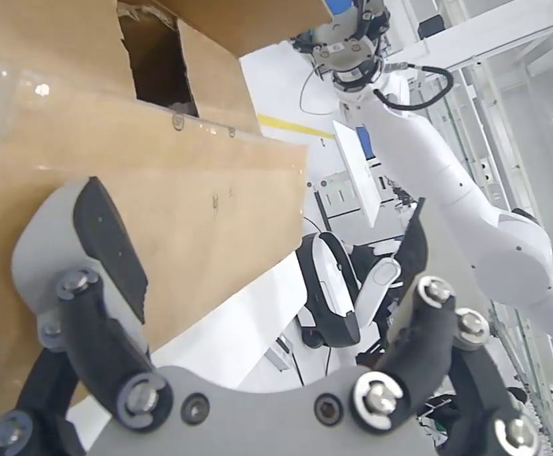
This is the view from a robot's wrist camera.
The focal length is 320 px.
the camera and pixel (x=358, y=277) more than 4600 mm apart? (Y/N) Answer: N.
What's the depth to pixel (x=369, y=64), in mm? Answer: Roughly 370 mm.
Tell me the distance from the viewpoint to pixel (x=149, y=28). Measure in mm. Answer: Roughly 248 mm.
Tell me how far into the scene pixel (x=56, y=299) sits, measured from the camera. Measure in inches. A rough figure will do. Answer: Roughly 3 in.
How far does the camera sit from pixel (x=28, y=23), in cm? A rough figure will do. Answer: Roughly 13 cm.
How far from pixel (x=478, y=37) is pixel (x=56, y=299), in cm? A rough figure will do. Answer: Roughly 599 cm.
